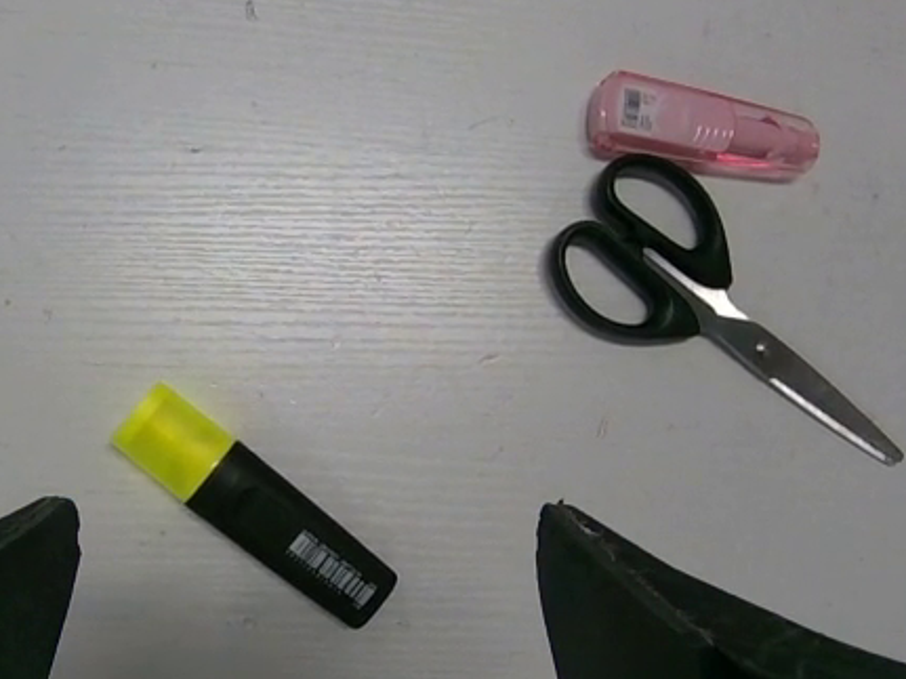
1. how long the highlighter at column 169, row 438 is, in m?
About 0.103 meters.
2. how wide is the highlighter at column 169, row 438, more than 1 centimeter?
Yep.
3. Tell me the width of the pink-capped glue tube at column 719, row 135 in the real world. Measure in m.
About 0.027 meters.
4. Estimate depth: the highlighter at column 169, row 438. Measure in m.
About 0.267 meters.
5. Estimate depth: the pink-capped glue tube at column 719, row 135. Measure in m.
About 0.288 meters.
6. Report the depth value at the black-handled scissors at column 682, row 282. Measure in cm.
About 29.5 centimeters.
